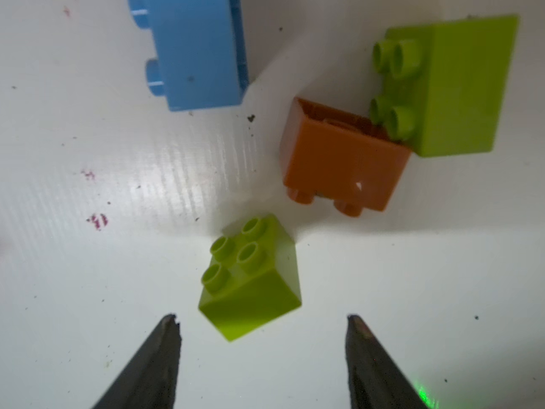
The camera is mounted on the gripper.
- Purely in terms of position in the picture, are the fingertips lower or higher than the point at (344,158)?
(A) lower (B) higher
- (A)
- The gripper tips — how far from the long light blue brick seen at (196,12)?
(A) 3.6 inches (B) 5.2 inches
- (A)
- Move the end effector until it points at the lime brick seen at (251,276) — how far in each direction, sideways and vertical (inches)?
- left by 0.1 inches and up by 0.6 inches
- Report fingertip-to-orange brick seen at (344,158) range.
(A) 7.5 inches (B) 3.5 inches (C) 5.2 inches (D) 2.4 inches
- (D)
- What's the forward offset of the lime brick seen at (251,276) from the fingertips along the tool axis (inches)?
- 0.3 inches
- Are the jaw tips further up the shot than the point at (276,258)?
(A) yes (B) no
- (B)
